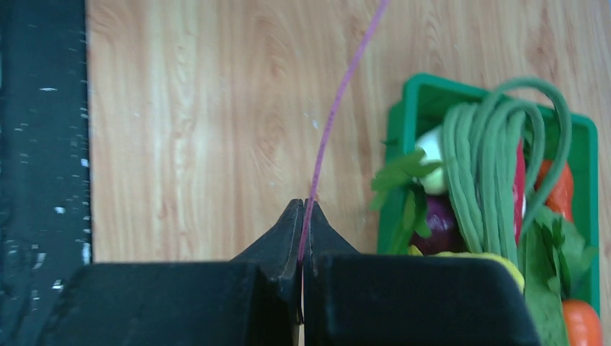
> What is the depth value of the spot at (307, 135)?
327 mm.
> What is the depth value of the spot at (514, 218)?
280 mm.
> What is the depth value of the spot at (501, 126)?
284 mm.
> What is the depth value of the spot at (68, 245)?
260 mm.
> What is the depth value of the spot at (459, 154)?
269 mm.
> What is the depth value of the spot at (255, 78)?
319 mm.
